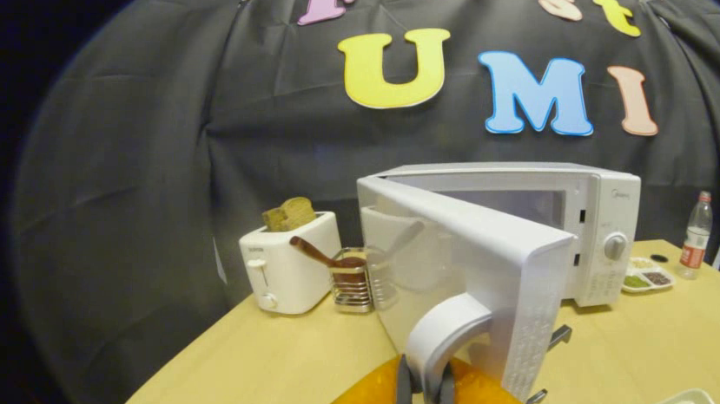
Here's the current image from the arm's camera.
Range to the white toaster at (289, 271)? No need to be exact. 0.48 metres, roughly.
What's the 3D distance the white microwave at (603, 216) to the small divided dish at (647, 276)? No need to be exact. About 0.32 metres apart.
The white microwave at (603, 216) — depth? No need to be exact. About 0.29 metres.
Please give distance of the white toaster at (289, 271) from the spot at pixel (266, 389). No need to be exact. About 0.24 metres.
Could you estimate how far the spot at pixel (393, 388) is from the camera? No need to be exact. The spot at pixel (393, 388) sits about 0.09 metres away.
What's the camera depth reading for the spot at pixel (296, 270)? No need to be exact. Roughly 0.49 metres.
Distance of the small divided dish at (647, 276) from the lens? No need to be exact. I'd estimate 0.34 metres.
